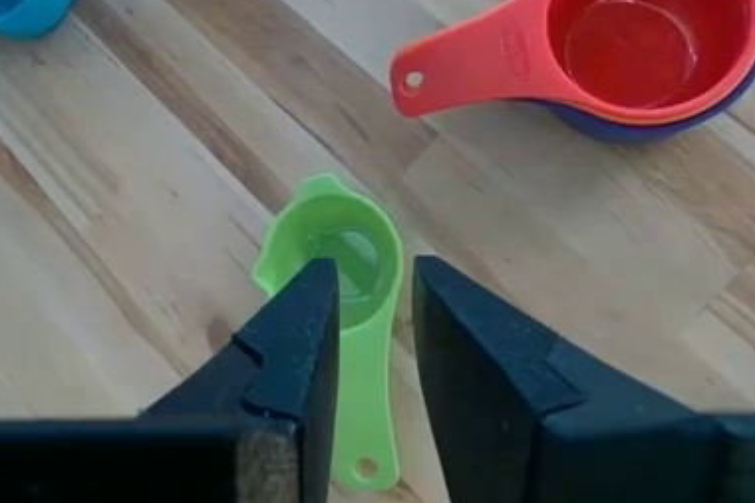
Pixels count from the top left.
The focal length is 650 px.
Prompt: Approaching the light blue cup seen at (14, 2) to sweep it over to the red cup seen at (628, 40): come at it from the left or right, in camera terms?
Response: left

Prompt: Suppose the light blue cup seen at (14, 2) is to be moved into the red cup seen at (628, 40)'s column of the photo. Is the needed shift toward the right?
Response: yes

